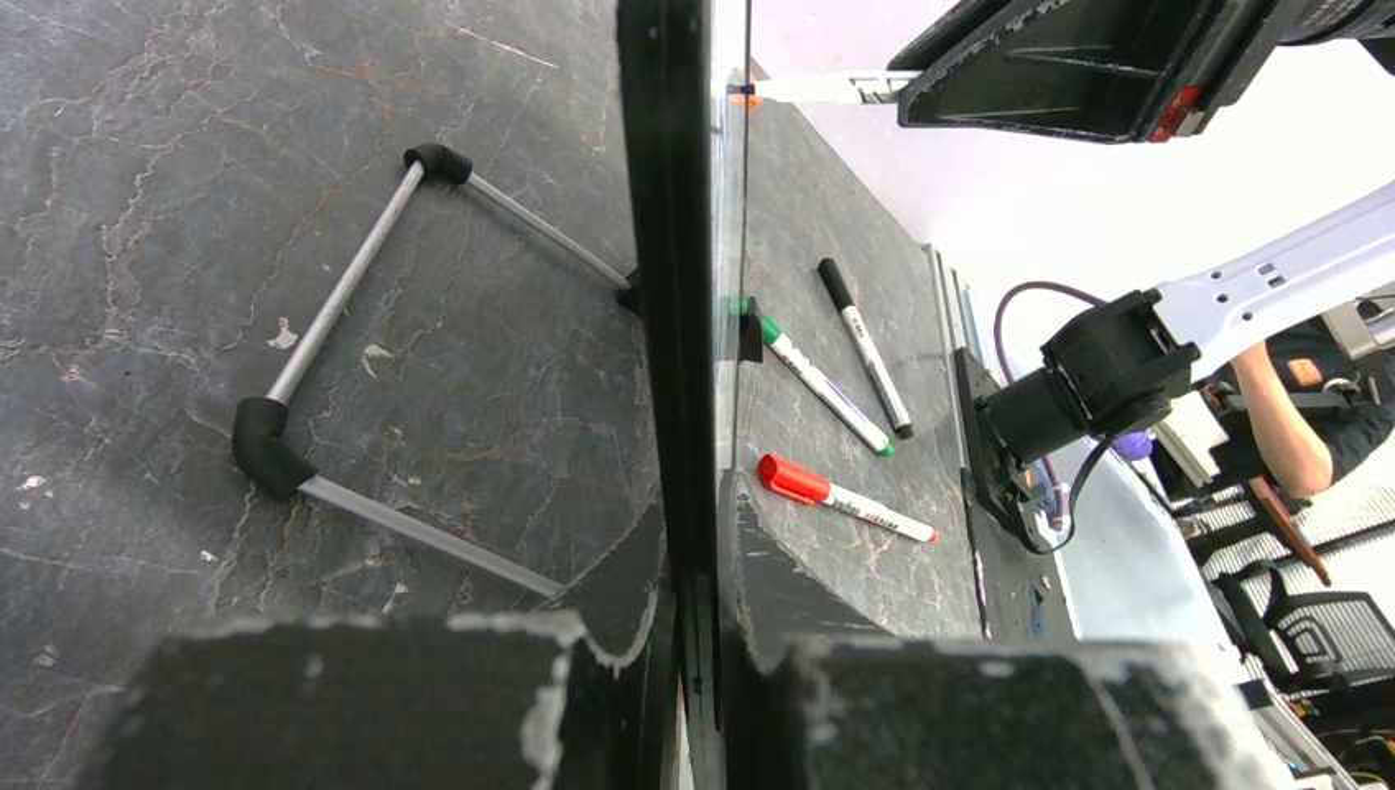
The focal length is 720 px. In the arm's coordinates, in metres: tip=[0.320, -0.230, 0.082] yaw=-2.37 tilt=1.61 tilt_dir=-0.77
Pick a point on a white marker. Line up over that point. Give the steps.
White marker: at (777, 341)
Where the gripper would land: (509, 618)
Offset right in the picture: about 0.124 m
Offset up in the picture: about 0.196 m
Picture right, in the arm's axes = (cos(yaw), sin(yaw)) = (cos(-2.37), sin(-2.37)) = (-0.717, -0.697)
Picture up, in the arm's axes = (-sin(yaw), cos(yaw)) = (0.697, -0.717)
Move = offset right * picture right + offset up * picture up = 0.124 * (-0.717, -0.697) + 0.196 * (0.697, -0.717) = (0.048, -0.227) m
Target = tip + move = (0.320, -0.230) + (0.048, -0.227) = (0.368, -0.457) m
Length of the move = sqrt(0.048^2 + (-0.227)^2) = 0.232 m
Lined up before moving (within 0.02 m)? 0.232 >= 0.02, so no
